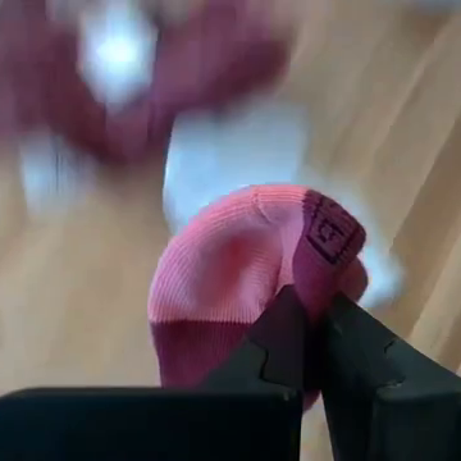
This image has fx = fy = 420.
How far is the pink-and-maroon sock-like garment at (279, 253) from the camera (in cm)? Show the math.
Physical span ≈ 5.8 cm
Edge pixels: (151, 322), (350, 216)
Span in the image = √((350 − 151)² + (322 − 216)²) = 225 px
Depth = focal length × physical span ÷ span in the image = 420 × 5.8 ÷ 225 = 10.8 cm
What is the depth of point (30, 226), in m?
0.276
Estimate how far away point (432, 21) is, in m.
0.331
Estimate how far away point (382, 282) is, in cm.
30.1
